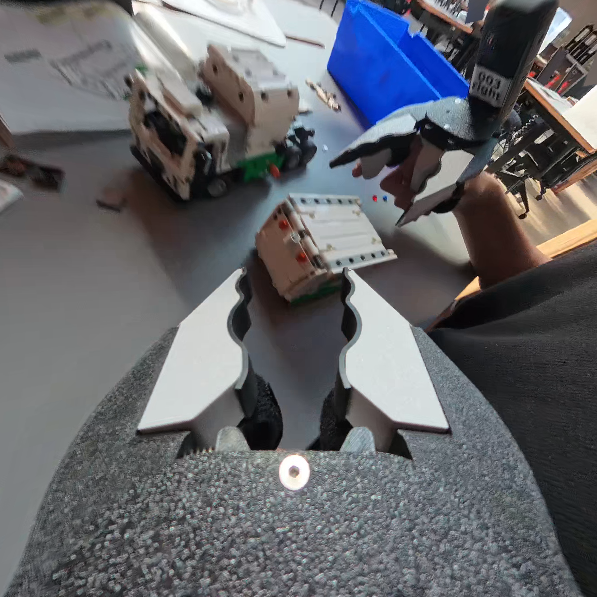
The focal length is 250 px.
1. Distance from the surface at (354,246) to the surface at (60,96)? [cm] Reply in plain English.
distance from the surface at (60,96) to the surface at (354,246) is roughly 30.1 centimeters
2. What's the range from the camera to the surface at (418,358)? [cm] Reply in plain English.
The surface at (418,358) has a depth from the camera of 8.0 centimeters.
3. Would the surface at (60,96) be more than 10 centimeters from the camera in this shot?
yes
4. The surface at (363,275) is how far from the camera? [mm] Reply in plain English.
The camera is separated from the surface at (363,275) by 300 millimeters.
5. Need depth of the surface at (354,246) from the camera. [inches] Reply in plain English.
The z-distance from the camera to the surface at (354,246) is 8.8 inches.
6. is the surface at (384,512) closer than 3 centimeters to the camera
no
